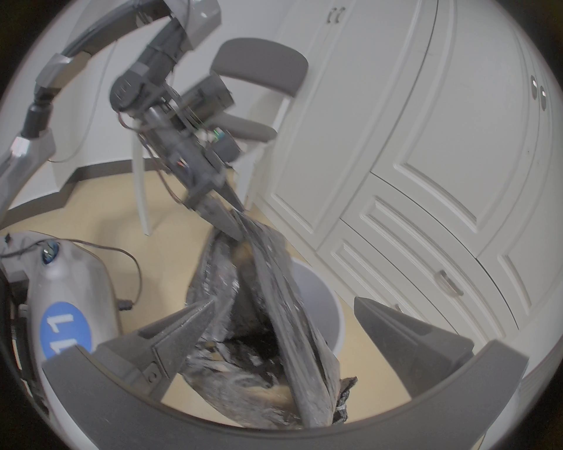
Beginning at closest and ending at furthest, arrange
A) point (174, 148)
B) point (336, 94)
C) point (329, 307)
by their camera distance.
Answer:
point (174, 148)
point (329, 307)
point (336, 94)

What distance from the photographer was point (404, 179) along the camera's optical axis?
336 mm

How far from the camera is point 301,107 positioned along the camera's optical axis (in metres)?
0.520

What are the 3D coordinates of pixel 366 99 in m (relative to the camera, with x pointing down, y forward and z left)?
(-0.389, 0.346, -0.265)

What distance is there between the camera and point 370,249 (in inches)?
17.55

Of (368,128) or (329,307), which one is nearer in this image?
(329,307)

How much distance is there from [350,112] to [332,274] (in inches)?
23.29

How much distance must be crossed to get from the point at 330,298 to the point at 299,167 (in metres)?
0.498

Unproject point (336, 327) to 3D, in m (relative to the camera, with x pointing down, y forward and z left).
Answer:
(0.180, 0.230, -0.098)

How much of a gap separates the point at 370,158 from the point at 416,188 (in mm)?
157

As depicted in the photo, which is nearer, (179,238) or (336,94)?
(336,94)

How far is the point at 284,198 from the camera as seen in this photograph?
2.267 ft

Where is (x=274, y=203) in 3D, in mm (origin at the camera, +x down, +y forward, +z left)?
(-110, 744, 31)

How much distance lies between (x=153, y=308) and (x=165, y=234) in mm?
290

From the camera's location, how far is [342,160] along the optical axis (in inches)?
18.11

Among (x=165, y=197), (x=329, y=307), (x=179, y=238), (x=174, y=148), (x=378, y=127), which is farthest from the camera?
(x=165, y=197)

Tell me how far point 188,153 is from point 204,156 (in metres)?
0.020

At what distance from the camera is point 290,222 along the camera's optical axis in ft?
2.276

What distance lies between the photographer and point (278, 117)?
54.2cm

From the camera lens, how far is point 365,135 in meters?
0.386

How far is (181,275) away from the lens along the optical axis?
0.416m

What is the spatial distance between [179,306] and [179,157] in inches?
15.67
